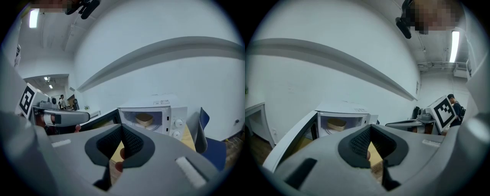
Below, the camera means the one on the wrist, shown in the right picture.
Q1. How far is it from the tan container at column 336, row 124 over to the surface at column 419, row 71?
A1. The vector from the tan container at column 336, row 124 to the surface at column 419, row 71 has a length of 385.5 centimetres.

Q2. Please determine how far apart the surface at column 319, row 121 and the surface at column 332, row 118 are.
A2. The segment joining the surface at column 319, row 121 and the surface at column 332, row 118 has a length of 23.1 centimetres.

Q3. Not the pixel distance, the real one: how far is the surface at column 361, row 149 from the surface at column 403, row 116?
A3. The distance separating the surface at column 361, row 149 and the surface at column 403, row 116 is roughly 223.8 centimetres.

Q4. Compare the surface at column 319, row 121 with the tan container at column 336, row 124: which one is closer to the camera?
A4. From the camera's viewpoint, the closer of the surface at column 319, row 121 and the tan container at column 336, row 124 is the surface at column 319, row 121.

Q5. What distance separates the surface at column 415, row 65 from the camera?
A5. The surface at column 415, row 65 sits 184.6 centimetres from the camera.

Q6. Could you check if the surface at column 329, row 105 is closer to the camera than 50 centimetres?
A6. yes

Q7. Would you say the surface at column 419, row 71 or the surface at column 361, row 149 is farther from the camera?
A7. Comparing the surface at column 361, row 149 and the surface at column 419, row 71, the more distant object is the surface at column 419, row 71.

